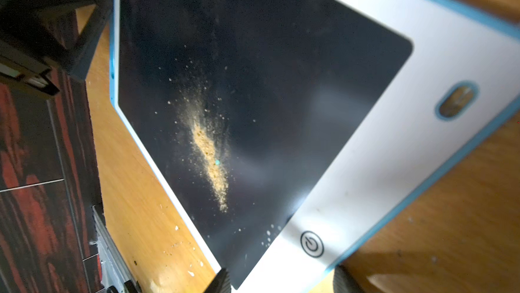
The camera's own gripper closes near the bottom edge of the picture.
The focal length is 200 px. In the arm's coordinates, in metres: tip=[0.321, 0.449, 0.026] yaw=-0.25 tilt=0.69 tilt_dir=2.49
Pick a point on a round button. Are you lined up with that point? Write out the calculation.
Round button: pixel (311, 242)
Going straight down, the gripper lands at: (294, 259)
Error right in the picture ≈ 0.010 m
Error up in the picture ≈ 0.014 m
Picture right, in the arm's axes = (cos(yaw), sin(yaw)) = (cos(-0.25), sin(-0.25)) = (0.969, -0.247)
Picture up, in the arm's axes = (-sin(yaw), cos(yaw)) = (0.247, 0.969)
Move = error right · picture right + error up · picture up = 0.010 · (0.969, -0.247) + 0.014 · (0.247, 0.969) = (0.013, 0.011) m
Target = tip + move = (0.321, 0.449) + (0.013, 0.011) = (0.334, 0.460) m
Distance to move = √(0.013² + 0.011²) = 0.017 m
Lined up (within 0.02 m)? 0.017 < 0.02, so yes
